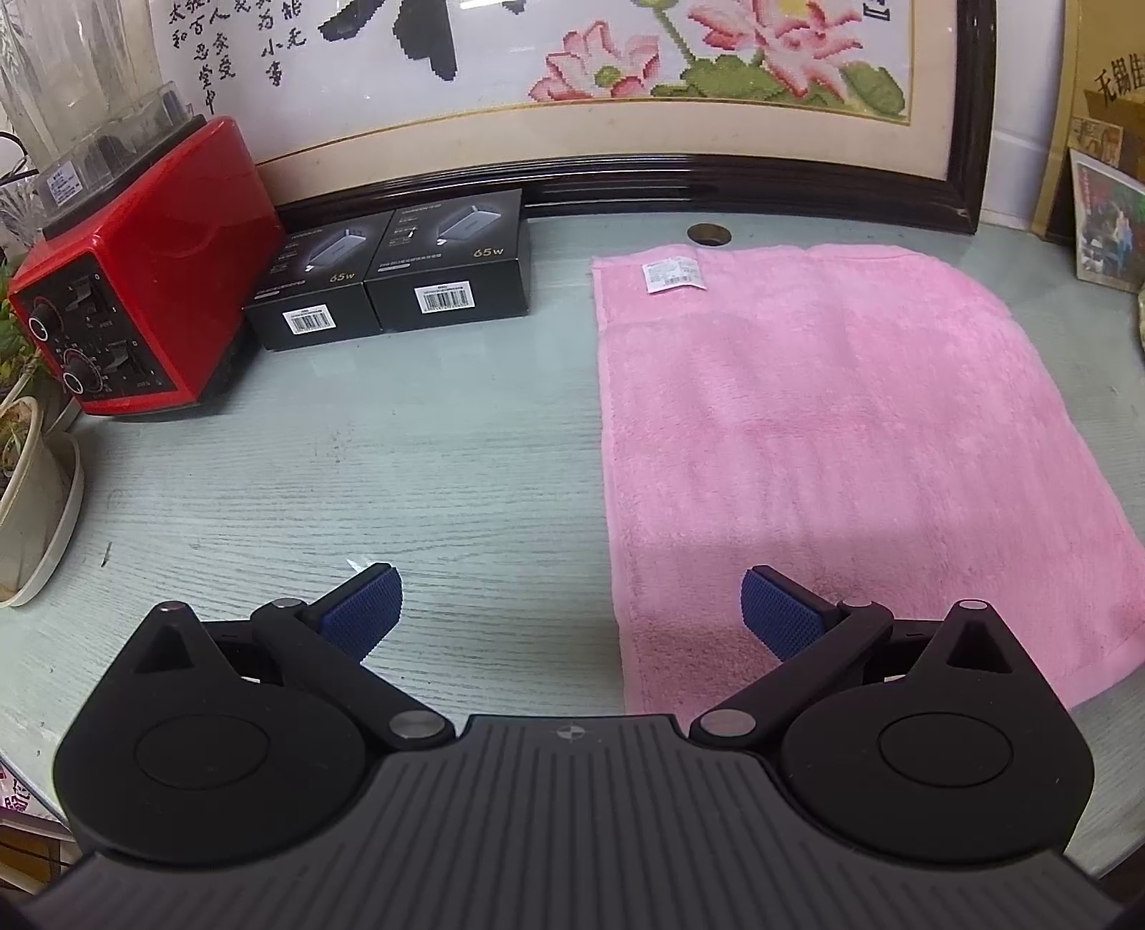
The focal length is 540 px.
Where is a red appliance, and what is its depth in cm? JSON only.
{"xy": [143, 272], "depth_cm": 23.5}
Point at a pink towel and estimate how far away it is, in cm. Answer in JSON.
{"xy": [824, 443], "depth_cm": 25.9}
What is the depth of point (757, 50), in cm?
32.4
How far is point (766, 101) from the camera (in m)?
0.353
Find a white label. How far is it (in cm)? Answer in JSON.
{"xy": [672, 275], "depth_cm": 35.1}
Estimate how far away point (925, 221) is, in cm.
39.4
